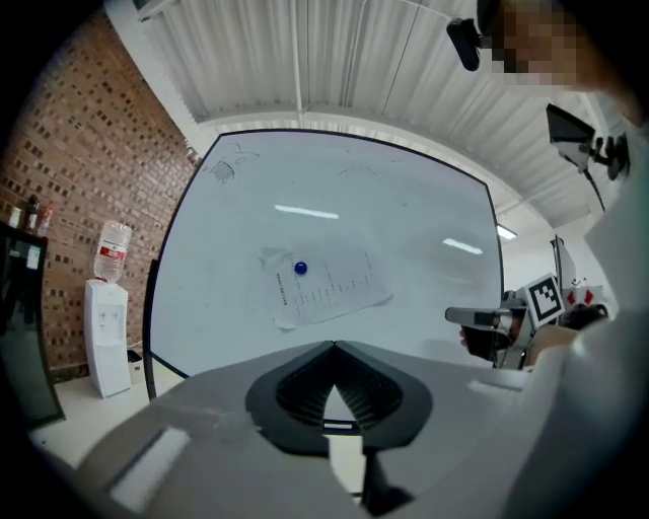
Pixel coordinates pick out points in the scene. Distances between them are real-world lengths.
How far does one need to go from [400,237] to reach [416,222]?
7.4 cm

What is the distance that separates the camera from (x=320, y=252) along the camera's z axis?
35.6cm

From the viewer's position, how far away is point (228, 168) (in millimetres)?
392

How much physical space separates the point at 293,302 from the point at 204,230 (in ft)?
1.044

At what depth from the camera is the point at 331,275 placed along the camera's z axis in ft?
1.140

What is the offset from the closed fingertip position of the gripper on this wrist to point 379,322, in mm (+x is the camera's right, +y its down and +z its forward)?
(118, 93, 222)

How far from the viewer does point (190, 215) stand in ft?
1.183

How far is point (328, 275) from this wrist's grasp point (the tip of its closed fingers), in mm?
238

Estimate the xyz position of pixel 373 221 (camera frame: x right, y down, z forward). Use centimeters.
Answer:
(12.2, -9.9, 37.5)

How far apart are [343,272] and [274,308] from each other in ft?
0.586

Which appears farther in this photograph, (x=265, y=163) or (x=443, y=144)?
(x=443, y=144)

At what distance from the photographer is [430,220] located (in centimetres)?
38.3

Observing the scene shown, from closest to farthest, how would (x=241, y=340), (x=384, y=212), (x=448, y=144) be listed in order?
(x=241, y=340) → (x=384, y=212) → (x=448, y=144)

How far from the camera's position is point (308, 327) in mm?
324

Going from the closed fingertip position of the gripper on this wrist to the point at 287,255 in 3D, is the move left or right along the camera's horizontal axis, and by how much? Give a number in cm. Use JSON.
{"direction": "left", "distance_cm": 9.8}

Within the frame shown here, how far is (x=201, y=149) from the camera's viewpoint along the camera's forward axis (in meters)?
1.543

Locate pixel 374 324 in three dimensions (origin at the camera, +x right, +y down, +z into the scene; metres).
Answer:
(0.113, 0.150, 0.330)

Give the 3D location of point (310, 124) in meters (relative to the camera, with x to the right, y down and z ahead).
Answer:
(-0.150, -1.366, 1.230)

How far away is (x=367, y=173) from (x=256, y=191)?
320 mm

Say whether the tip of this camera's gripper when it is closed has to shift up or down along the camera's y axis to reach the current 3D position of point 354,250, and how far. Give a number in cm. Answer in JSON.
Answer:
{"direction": "up", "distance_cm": 7.6}

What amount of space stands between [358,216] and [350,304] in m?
0.218

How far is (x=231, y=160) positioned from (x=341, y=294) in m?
0.528

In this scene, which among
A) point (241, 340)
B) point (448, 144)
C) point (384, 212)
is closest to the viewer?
point (241, 340)

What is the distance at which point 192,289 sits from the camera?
0.326 m

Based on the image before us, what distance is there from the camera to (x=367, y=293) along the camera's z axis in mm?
343

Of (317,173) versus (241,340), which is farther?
(317,173)

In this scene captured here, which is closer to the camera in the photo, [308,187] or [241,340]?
[241,340]
